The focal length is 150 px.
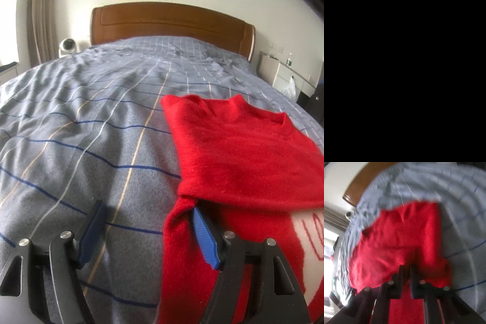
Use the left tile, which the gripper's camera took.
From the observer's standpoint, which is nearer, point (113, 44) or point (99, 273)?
point (99, 273)

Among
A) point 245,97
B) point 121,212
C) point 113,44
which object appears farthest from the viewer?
point 113,44

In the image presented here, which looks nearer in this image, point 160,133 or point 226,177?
point 226,177

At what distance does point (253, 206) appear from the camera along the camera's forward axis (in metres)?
0.086

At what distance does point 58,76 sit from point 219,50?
51.44 inches

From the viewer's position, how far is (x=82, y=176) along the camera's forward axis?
0.329ft

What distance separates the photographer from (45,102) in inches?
7.41

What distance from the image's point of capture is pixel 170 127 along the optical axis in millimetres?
158

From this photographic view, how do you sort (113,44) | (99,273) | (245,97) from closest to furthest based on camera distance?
(99,273), (245,97), (113,44)

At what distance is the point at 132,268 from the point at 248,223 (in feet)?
0.256

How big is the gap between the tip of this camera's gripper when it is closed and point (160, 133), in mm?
68

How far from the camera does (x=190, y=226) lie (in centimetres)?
8.8

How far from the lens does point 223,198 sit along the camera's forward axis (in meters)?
0.086

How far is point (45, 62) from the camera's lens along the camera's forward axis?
1.205m

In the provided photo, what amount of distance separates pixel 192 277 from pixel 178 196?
54 millimetres

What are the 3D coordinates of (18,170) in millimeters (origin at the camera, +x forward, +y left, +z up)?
(94, 130, -6)

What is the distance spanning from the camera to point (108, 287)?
55 mm

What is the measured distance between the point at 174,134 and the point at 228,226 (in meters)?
0.085

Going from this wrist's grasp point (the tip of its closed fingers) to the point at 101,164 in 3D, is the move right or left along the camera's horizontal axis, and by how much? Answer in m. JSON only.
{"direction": "left", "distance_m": 0.032}

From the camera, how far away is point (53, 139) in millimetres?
125

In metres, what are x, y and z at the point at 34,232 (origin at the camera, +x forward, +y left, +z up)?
(0.063, 0.078, -0.044)

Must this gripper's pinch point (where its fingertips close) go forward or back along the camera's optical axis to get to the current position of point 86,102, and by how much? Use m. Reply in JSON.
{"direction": "forward", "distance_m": 0.055}

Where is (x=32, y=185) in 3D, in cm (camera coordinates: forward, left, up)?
(8.3, 9.5, -1.7)

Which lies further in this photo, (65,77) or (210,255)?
(65,77)

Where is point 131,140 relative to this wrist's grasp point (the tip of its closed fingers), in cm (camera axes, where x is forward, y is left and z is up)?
(0.8, 1.4, 5.7)

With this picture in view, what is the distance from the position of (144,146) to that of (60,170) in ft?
0.238

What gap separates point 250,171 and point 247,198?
0.029 meters
